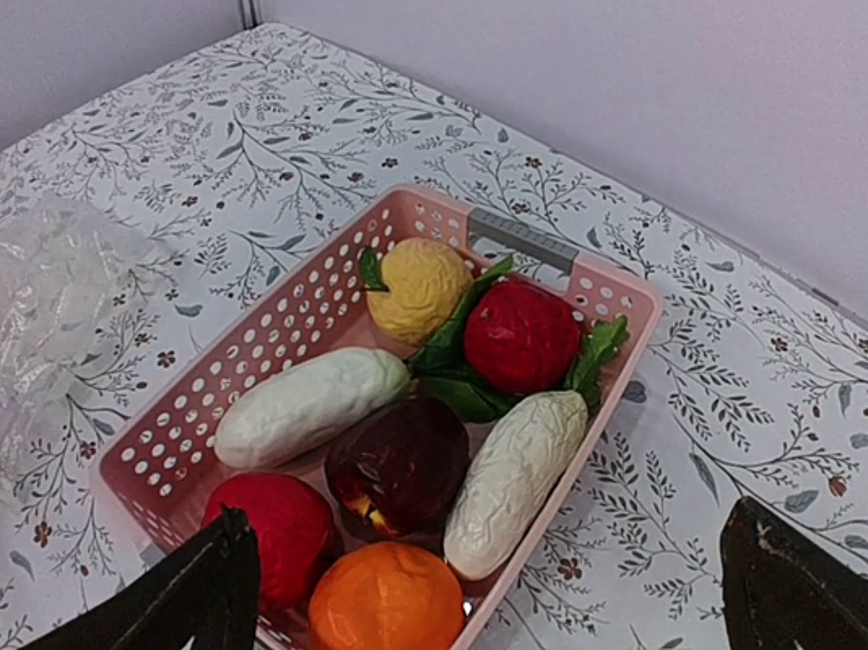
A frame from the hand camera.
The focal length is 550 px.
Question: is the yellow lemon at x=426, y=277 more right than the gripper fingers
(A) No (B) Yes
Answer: A

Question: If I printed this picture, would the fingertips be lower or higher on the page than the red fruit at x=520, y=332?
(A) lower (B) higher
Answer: A

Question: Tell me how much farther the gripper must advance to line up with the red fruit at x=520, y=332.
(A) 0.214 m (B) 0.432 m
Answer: A

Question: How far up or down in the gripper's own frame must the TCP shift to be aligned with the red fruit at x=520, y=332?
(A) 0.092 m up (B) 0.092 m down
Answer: B

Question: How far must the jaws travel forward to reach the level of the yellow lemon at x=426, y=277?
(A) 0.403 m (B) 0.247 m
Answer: B

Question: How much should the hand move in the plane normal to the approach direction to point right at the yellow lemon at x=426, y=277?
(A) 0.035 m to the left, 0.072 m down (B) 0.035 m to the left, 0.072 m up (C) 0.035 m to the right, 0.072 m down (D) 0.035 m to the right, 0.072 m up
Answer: A

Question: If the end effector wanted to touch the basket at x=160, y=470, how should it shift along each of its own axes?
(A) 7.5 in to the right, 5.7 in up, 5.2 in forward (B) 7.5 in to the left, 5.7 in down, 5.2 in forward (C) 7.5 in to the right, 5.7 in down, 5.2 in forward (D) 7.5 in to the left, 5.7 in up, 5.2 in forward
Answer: B

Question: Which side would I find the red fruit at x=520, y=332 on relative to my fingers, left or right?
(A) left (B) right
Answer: B

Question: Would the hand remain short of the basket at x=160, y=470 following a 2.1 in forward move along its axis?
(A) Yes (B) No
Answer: A

